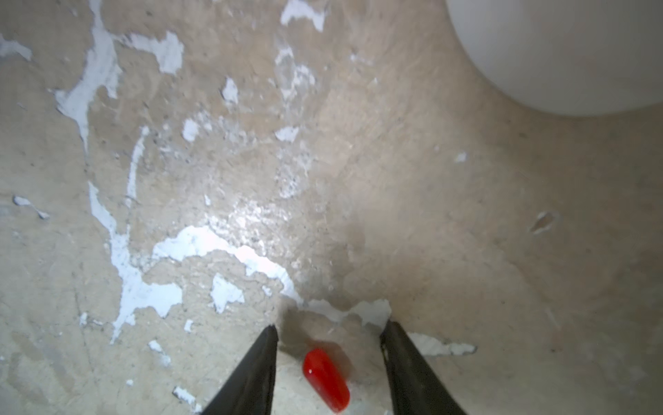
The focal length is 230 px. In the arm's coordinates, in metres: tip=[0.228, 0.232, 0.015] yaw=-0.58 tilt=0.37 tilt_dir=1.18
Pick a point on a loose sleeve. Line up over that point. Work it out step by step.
Loose sleeve: at (326, 379)
Going straight down, the gripper lands at: (332, 332)
Error right in the image ≈ -0.002 m
Error up in the image ≈ -0.016 m
Image right, in the arm's axes = (cos(yaw), sin(yaw)) = (cos(-0.58), sin(-0.58)) = (0.836, -0.548)
Image up, in the arm's axes = (-sin(yaw), cos(yaw)) = (0.548, 0.836)
Move = error right * image right + error up * image up = -0.002 * (0.836, -0.548) + (-0.016) * (0.548, 0.836) = (-0.010, -0.012) m
Target = tip + move = (0.228, 0.232) + (-0.010, -0.012) = (0.218, 0.220) m
Length of the move = sqrt((-0.010)^2 + (-0.012)^2) = 0.016 m
Lined up before the move (within 0.02 m)? 0.016 < 0.02, so yes
